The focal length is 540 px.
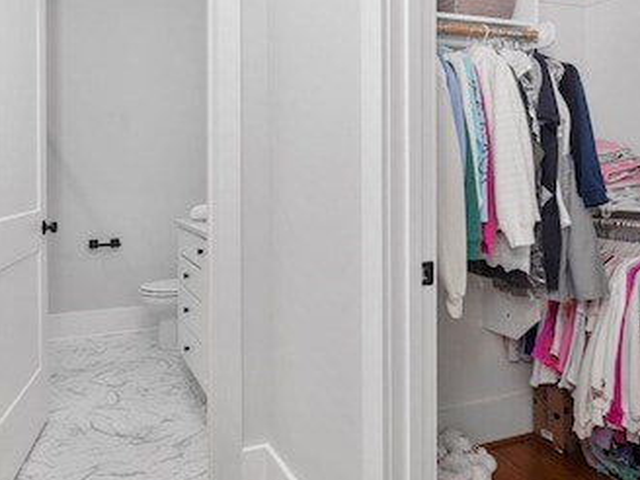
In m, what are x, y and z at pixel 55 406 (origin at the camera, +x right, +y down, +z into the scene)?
(-1.25, 0.78, 2.43)

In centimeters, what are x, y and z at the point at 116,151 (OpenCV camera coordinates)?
(-142, -62, 352)

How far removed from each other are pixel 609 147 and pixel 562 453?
120 cm

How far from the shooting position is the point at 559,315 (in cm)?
212

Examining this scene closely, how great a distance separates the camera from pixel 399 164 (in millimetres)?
1154

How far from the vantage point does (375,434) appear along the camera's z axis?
1.21m

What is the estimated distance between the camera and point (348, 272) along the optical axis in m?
1.33

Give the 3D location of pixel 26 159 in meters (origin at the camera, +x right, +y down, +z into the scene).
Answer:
(-1.10, -0.30, 1.87)

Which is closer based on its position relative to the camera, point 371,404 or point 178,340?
point 371,404

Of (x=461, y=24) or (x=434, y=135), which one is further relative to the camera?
(x=461, y=24)

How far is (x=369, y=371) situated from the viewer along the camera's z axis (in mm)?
1220

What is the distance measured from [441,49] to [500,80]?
0.24 m

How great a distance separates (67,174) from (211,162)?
7.01ft

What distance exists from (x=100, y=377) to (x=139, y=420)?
2.01ft

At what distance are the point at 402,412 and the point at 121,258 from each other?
9.50 feet

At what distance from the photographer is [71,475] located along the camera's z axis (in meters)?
1.90

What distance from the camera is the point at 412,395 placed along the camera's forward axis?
1182 millimetres

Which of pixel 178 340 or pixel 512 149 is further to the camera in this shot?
pixel 178 340

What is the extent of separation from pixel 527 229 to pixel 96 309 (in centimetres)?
287

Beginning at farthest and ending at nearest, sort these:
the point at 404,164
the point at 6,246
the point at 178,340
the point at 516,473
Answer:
the point at 178,340, the point at 516,473, the point at 6,246, the point at 404,164

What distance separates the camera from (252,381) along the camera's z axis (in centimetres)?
183

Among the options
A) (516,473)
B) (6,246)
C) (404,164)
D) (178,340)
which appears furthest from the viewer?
(178,340)

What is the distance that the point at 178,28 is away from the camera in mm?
3618
